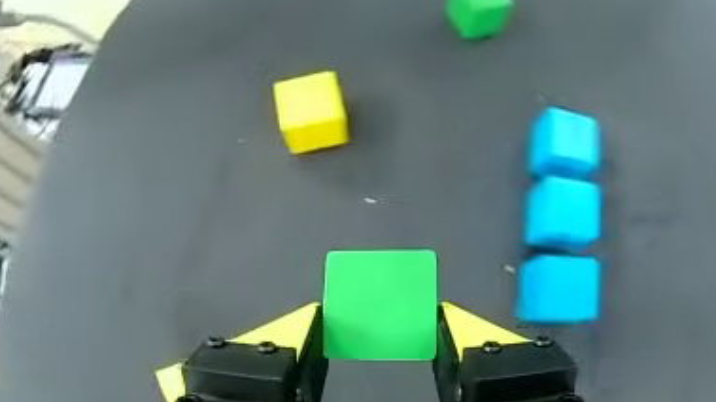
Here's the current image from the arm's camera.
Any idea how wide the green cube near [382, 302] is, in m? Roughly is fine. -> 0.03m
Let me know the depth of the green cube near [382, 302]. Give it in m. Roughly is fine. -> 0.10m
